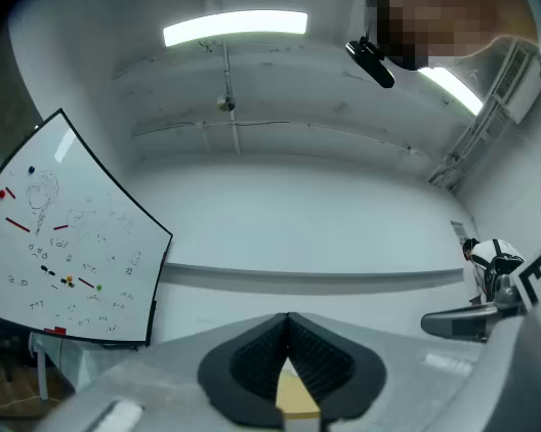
What's the range from the camera to the spot at pixel (176,215) in cm? Format: JSON
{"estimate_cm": 141}
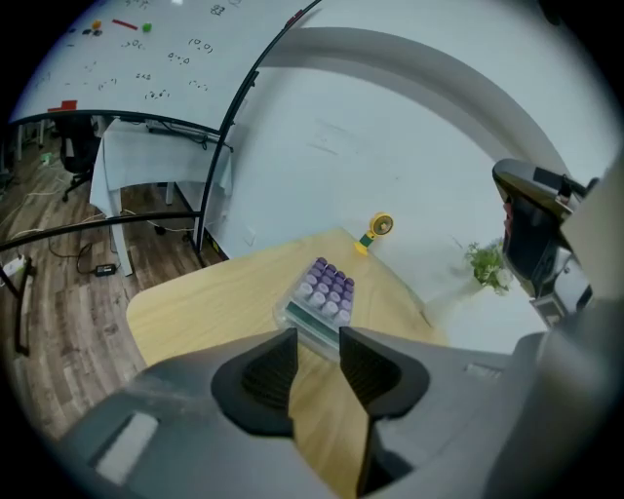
What's the range from the camera to the spot at pixel (393,266) in cm? Format: JSON
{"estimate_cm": 52}
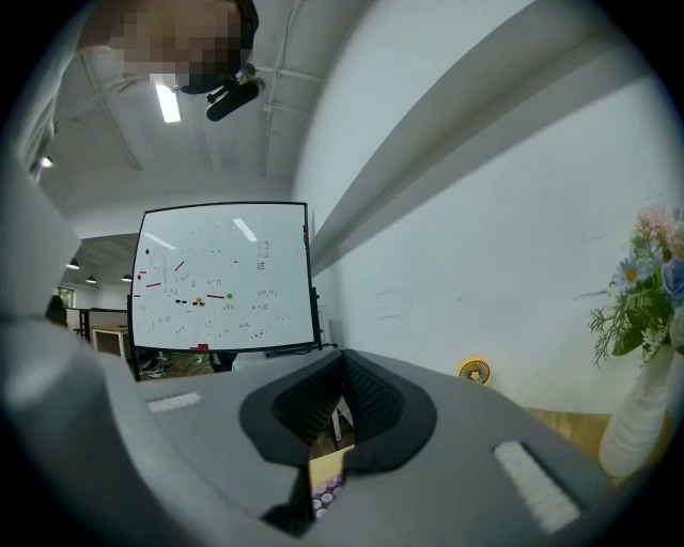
What's the range from the camera to the spot at pixel (246,225) in cm? Format: JSON
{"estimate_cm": 85}
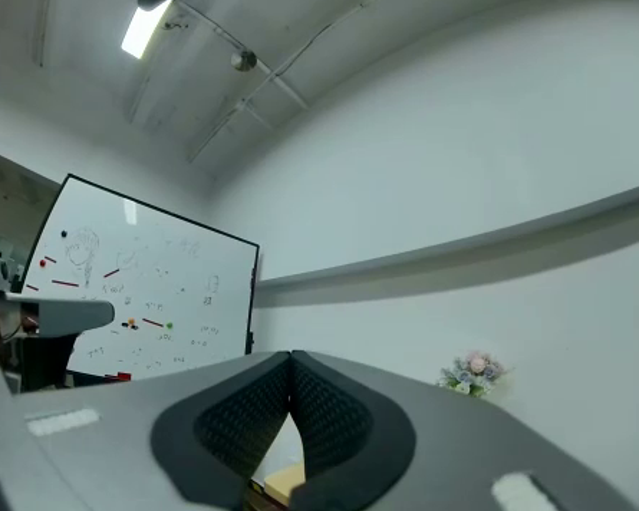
What's the range from the camera to the spot at pixel (394,183) in cm? Format: JSON
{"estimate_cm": 96}
